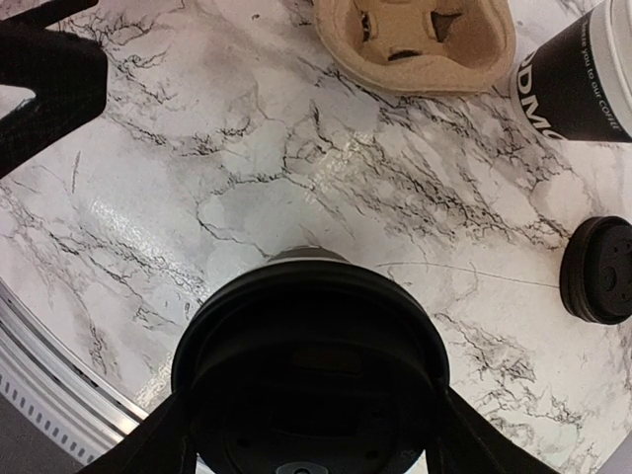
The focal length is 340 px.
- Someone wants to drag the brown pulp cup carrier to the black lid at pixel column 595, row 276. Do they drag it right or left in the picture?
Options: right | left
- right
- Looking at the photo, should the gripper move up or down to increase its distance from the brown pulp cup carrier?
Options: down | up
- down
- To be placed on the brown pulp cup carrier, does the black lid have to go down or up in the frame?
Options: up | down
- up
